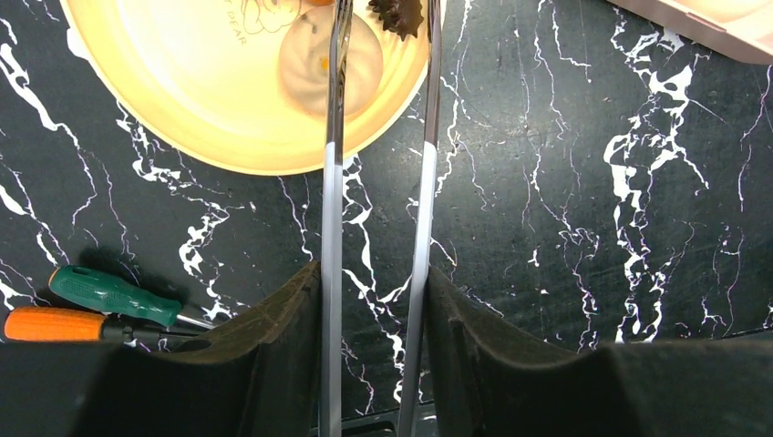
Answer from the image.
Q: from the fingertips, is the yellow plate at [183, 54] under 3.4 inches away
A: No
